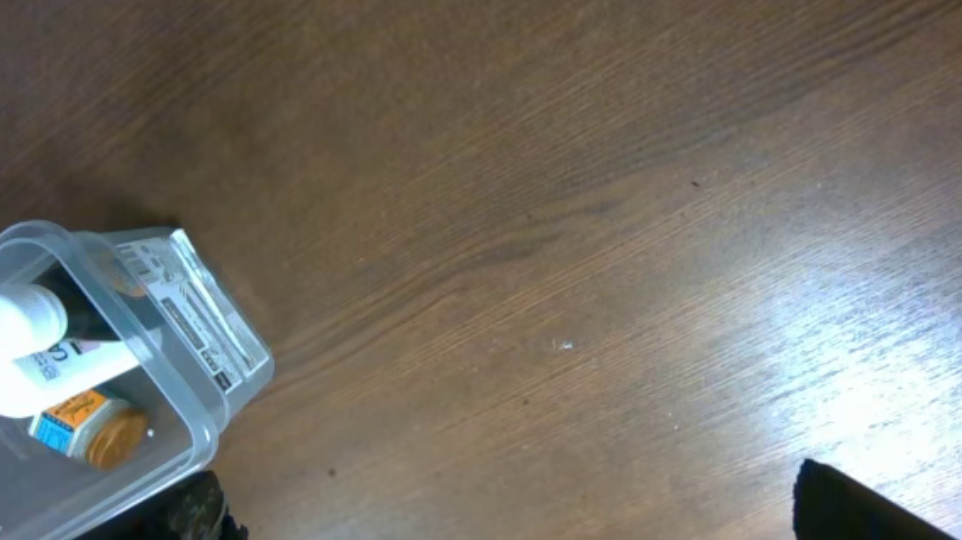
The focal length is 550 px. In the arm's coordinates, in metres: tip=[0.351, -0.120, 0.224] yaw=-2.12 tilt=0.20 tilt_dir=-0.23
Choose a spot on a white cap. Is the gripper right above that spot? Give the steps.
White cap: pixel (16, 314)
Where the gripper would land: (515, 266)
Error right in the image ≈ -0.204 m
Error up in the image ≈ -0.003 m
Image right, in the arm's axes = (cos(yaw), sin(yaw)) = (cos(-2.12), sin(-2.12)) = (-0.522, -0.853)
Image up, in the arm's axes = (-sin(yaw), cos(yaw)) = (0.853, -0.522)
Move = error right × image right + error up × image up = -0.204 × (-0.522, -0.853) + (-0.003) × (0.853, -0.522) = (0.104, 0.176) m
Target = tip + move = (0.351, -0.120) + (0.104, 0.176) = (0.455, 0.056) m
Length of the move = √(0.104² + 0.176²) = 0.204 m
Lined up (within 0.02 m)? 0.204 ≥ 0.02, so no
